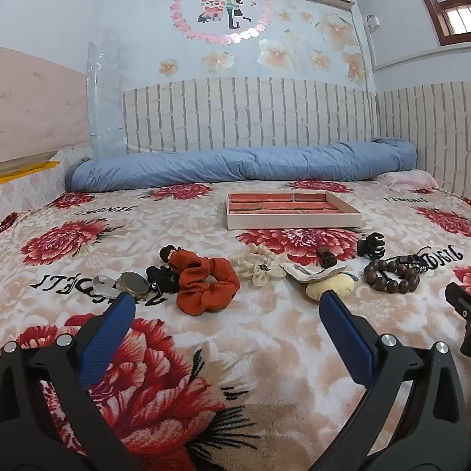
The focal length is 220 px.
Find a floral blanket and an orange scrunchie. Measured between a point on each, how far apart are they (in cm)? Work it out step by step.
Floral blanket: pixel (249, 386), depth ≈ 15.3 cm
Orange scrunchie: pixel (199, 296), depth ≈ 24.7 cm
Offset in the image plane ≈ 7.4 cm
Depth offset = 24.7 - 15.3 = 9.4 cm
Distance = √(offset in the image plane² + depth offset²) = √(7.4² + 9.4²) = 12.0 cm
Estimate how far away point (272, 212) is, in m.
0.590
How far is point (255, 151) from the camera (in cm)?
105.6
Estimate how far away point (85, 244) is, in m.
0.429
